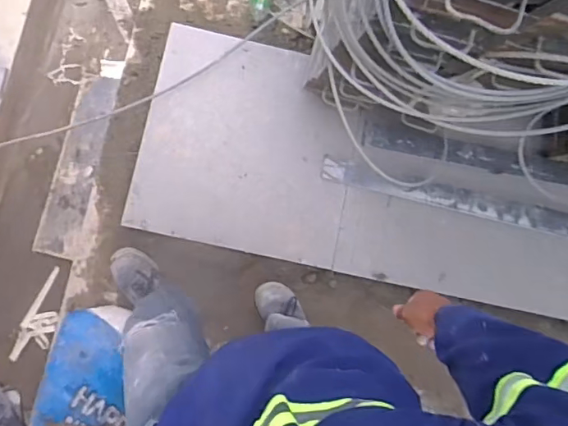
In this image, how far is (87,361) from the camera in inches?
51.91

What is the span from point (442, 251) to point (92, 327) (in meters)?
1.00

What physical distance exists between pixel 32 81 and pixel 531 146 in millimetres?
1532

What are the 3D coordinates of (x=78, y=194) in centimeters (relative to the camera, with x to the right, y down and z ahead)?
(-65.5, -6.4, 151.4)

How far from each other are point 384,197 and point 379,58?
597mm

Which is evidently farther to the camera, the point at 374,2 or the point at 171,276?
the point at 171,276

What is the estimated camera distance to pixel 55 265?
152.4cm

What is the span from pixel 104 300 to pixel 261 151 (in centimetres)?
60.3

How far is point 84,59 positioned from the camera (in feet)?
5.08

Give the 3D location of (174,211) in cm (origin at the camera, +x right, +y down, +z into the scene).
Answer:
(-30.9, -1.2, 135.1)

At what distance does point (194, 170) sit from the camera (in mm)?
1343

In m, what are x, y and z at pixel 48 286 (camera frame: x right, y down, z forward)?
(-0.739, 0.222, 1.526)

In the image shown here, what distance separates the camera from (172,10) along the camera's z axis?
1403 mm

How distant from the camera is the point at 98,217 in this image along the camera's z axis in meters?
1.39

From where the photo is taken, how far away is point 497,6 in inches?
26.15

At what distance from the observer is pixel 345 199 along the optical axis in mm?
1422

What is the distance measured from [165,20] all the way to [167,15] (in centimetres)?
1.8

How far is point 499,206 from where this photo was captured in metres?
1.48

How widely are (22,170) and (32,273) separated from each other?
0.33 metres
